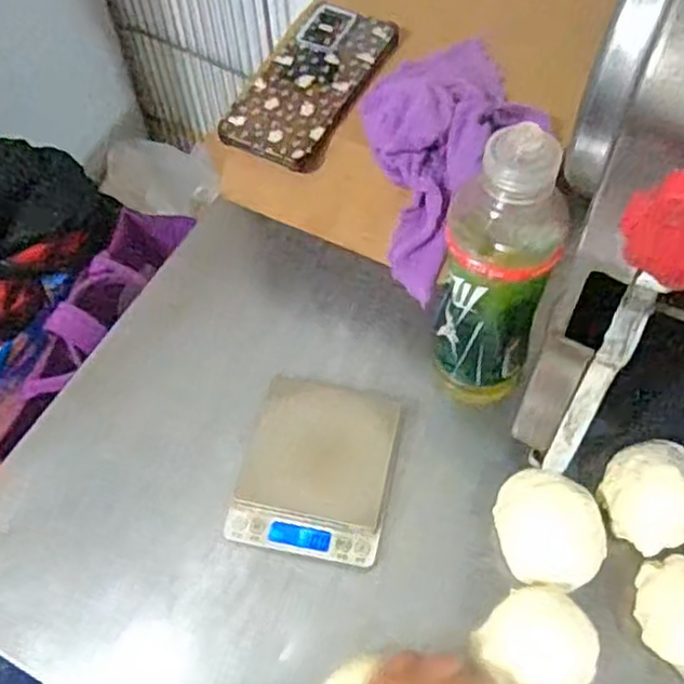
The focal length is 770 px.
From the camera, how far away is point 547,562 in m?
0.497

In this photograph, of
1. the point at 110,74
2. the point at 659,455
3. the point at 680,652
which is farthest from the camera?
the point at 110,74

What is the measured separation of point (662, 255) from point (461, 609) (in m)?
0.302

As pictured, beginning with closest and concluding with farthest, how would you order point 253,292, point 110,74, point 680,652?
point 680,652 → point 253,292 → point 110,74

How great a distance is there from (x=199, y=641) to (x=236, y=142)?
36.3cm

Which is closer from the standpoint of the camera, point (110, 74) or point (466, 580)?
point (466, 580)

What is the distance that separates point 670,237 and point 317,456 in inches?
12.79

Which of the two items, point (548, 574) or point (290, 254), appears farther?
point (290, 254)

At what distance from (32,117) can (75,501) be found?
0.766 meters

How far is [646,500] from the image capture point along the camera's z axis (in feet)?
1.624

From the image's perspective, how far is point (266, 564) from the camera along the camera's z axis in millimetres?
511

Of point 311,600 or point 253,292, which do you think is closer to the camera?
point 311,600

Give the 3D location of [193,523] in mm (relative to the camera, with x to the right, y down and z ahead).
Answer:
(-104, 127, 534)

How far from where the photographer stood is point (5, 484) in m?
0.554

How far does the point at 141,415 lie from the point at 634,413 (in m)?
0.364

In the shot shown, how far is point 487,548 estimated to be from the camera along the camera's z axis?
0.511 meters

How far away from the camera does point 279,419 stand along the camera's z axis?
0.550m

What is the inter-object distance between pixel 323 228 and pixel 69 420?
241mm

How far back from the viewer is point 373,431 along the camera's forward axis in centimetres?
54.2

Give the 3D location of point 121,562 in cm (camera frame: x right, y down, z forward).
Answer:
(-15.1, 15.1, 52.4)

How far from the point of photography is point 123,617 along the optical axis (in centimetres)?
50.3

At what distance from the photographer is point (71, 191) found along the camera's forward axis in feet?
3.047

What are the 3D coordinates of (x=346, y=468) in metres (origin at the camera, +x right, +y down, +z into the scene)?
(0.003, 0.088, 0.530)
